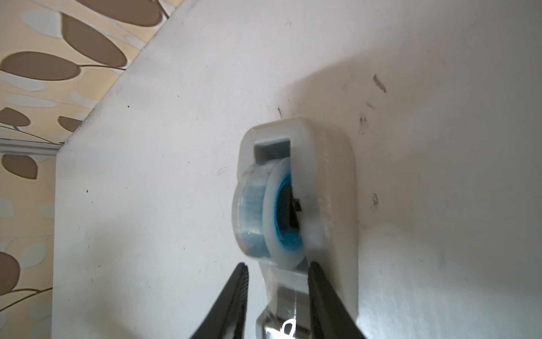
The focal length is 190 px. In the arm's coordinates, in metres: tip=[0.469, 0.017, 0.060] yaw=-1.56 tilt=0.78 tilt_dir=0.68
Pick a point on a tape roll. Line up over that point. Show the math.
Tape roll: at (268, 244)
Where the gripper would land: (310, 247)
Offset right in the picture ≈ 0.007 m, ignoring height (the point only appears left of the landing spot because of the viewpoint)
Offset up in the picture ≈ 0.018 m
Picture right, in the arm's axes = (cos(yaw), sin(yaw)) = (cos(-1.56), sin(-1.56)) = (0.011, -1.000)
Picture up, in the arm's axes = (-sin(yaw), cos(yaw)) = (1.000, 0.011)
Move = offset right × picture right + offset up × picture up = 0.007 × (0.011, -1.000) + 0.018 × (1.000, 0.011) = (0.018, -0.007) m
Target = tip + move = (0.469, 0.017) + (0.018, -0.007) = (0.487, 0.010) m
Distance to move = √(0.018² + (-0.007)²) = 0.019 m
Lined up before moving (within 0.02 m)? 0.019 < 0.02, so yes
